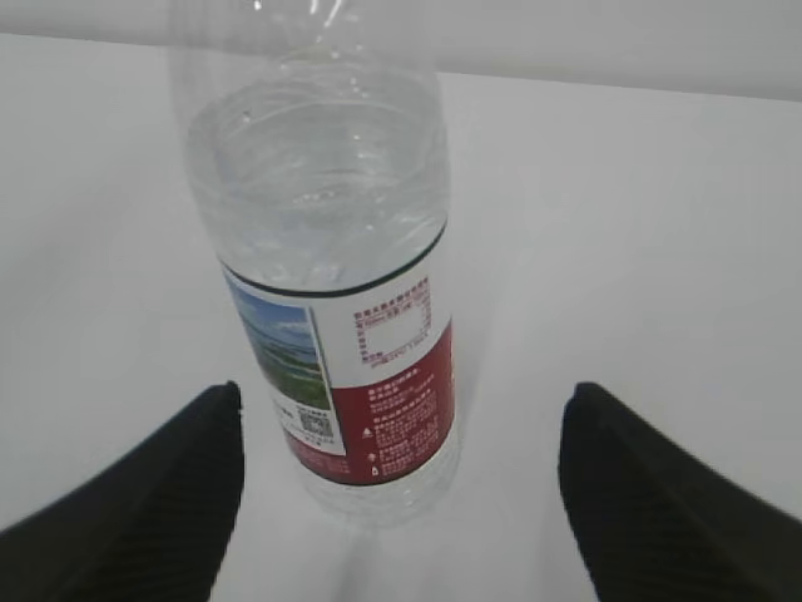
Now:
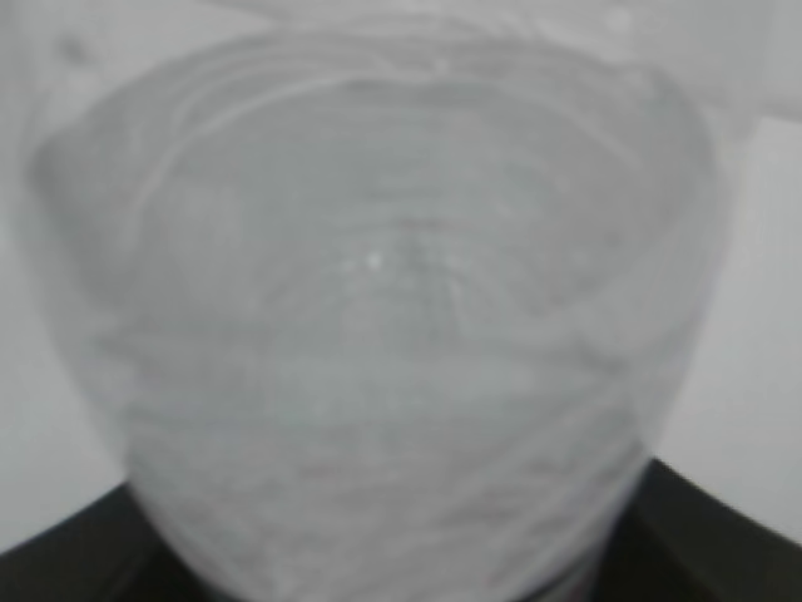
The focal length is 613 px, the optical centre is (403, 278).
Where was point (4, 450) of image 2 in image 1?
[31, 404]
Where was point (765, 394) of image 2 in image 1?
[568, 273]
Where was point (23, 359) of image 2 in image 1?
[25, 342]
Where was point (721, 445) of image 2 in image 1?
[540, 309]
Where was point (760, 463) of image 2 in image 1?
[564, 315]
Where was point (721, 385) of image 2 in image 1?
[540, 272]
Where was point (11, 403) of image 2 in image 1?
[26, 373]
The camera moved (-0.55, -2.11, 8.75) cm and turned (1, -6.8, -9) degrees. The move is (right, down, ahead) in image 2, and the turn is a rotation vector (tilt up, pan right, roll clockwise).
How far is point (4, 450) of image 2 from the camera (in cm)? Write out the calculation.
In image 1: (31, 404)
Lens distortion: small
Corrected for the turn = (31, 404) rotated by (-1, 6.8, 9) degrees = (109, 356)
Parallax in x = 109 - 4 = 105 px
Pixels from centre = 109 - 403 = -294 px
Depth = (focal length * move right - pixels from centre * move ahead) / parallax = (613 * (-0.55) - (-294) * 8.75) / 105 = (-337.15 - (-2572.5)) / 105 = 2235.35 / 105 = 21.3 cm
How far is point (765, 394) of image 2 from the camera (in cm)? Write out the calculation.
In image 1: (568, 273)
Lens distortion: small
Corrected for the turn = (568, 273) rotated by (-1, 6.8, 9) degrees = (647, 316)
Parallax in x = 647 - 765 = -118 px
Pixels from centre = 647 - 403 = 244 px
Depth = (focal length * move right - pixels from centre * move ahead) / parallax = (613 * (-0.55) - 244 * 8.75) / (-118) = (-337.15 - 2135) / (-118) = -2472.15 / (-118) = 21.0 cm
